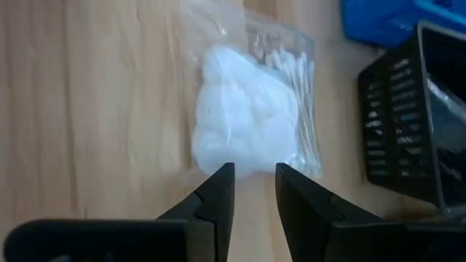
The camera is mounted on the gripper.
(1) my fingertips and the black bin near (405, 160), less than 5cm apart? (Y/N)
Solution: N
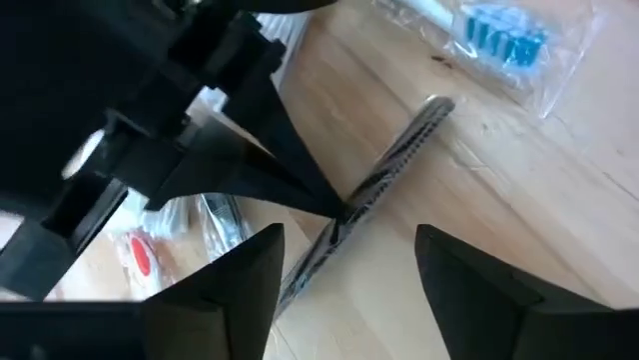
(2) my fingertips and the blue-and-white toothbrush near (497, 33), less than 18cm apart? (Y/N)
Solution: Y
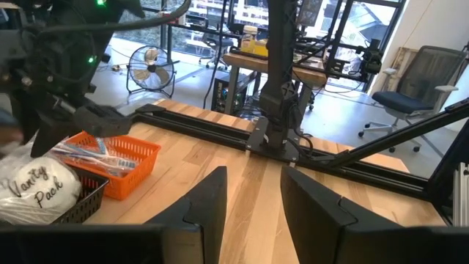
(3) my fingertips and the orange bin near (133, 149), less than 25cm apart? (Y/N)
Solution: N
